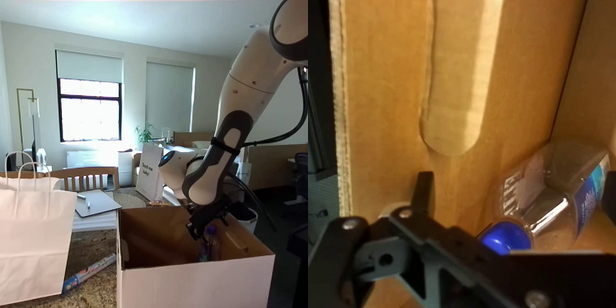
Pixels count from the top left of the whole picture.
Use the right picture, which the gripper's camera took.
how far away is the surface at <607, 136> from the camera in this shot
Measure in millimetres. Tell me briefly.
From the viewpoint of this photo, the surface at <607, 136> is 309 mm away.
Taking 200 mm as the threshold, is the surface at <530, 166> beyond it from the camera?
yes
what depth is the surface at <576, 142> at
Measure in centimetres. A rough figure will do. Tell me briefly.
The surface at <576, 142> sits 31 cm from the camera.
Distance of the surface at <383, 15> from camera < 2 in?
no
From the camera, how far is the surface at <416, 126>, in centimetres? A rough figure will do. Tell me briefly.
The surface at <416, 126> appears at a camera distance of 15 cm.
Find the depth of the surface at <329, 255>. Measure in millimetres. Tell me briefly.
Relative to the camera, the surface at <329, 255> sits at a depth of 93 mm.
